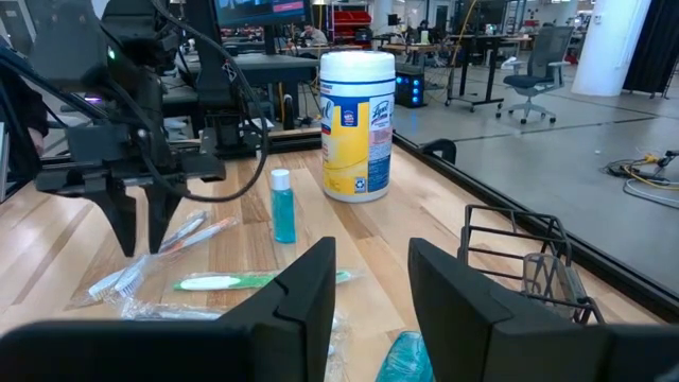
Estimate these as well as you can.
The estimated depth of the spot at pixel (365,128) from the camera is 48.3 centimetres.
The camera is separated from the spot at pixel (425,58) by 560.0 centimetres.
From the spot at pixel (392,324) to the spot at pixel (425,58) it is 591.4 centimetres.
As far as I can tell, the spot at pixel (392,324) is 31.6 centimetres from the camera.
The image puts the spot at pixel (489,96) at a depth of 488.6 centimetres.
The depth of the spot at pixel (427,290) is 8.6 centimetres.
